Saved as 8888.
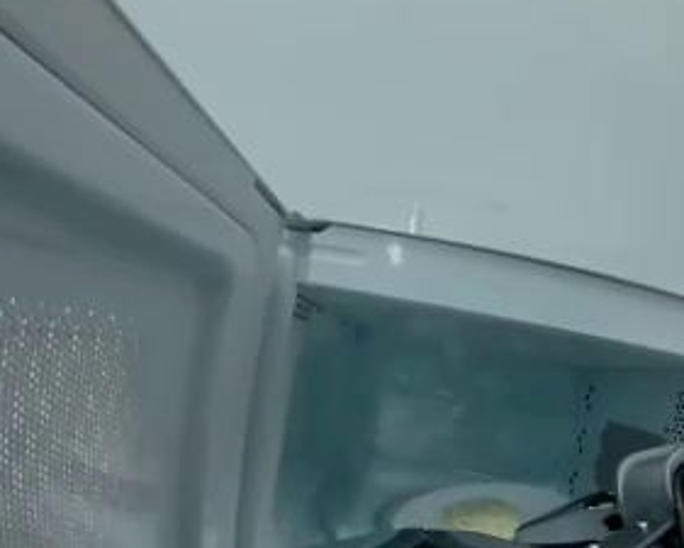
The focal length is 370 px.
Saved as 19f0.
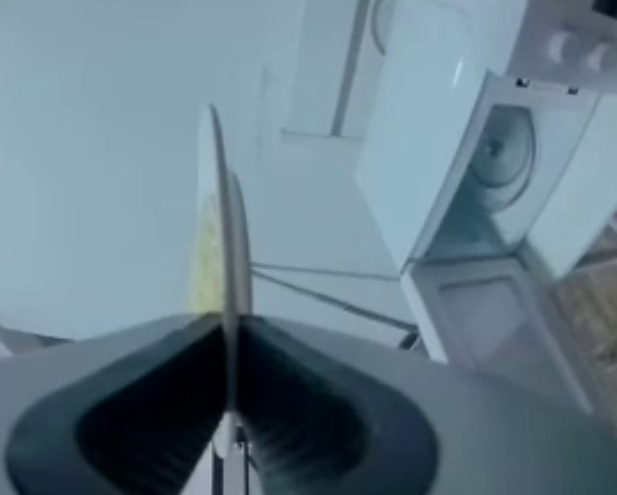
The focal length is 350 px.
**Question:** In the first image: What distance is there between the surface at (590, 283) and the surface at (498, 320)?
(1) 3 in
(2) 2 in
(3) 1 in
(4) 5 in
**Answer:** (2) 2 in

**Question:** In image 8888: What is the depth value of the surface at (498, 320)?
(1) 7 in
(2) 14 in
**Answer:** (1) 7 in

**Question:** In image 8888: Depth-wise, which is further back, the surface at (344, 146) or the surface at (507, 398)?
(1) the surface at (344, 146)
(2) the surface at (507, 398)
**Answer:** (1) the surface at (344, 146)

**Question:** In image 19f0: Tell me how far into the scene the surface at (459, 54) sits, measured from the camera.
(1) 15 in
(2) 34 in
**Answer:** (1) 15 in

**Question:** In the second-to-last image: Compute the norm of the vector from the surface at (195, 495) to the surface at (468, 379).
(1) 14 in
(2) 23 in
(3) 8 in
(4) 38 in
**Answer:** (1) 14 in

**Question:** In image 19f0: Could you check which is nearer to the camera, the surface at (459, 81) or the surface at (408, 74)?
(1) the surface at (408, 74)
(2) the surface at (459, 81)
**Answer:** (2) the surface at (459, 81)

